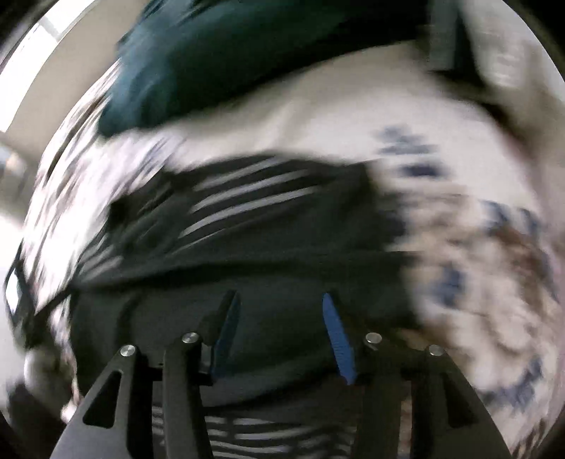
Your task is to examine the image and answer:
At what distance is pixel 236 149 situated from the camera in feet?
0.816

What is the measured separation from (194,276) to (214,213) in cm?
7.1

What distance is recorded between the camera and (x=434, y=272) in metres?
0.177

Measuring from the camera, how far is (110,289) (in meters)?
0.242

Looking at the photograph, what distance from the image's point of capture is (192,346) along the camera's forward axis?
0.071m

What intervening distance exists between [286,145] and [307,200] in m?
0.079

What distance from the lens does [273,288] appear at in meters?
0.190

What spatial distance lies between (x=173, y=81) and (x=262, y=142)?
0.578 ft

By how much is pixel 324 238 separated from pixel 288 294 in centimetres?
5.8

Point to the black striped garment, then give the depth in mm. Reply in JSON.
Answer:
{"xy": [254, 211], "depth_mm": 216}

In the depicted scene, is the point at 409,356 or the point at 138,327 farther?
the point at 138,327

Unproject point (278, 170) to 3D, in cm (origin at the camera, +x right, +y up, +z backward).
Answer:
(0.0, 7.4, -22.0)

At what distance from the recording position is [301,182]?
0.212 meters

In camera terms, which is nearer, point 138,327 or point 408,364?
point 408,364

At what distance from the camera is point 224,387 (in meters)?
0.169

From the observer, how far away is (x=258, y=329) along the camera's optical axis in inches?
7.06

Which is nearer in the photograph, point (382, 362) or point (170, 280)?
point (382, 362)

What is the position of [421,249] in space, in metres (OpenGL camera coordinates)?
(0.143, -0.009, -0.185)
